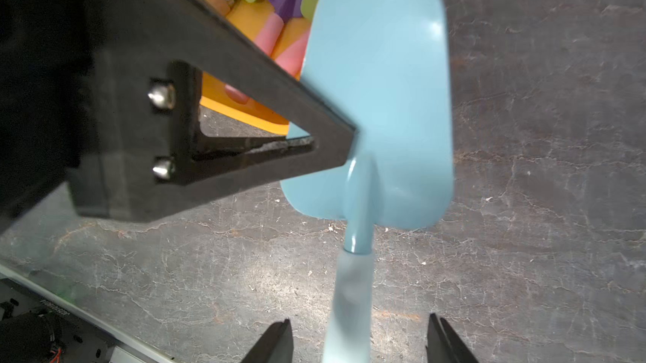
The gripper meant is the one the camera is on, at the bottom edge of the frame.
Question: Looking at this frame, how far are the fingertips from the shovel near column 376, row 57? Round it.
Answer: 10 centimeters

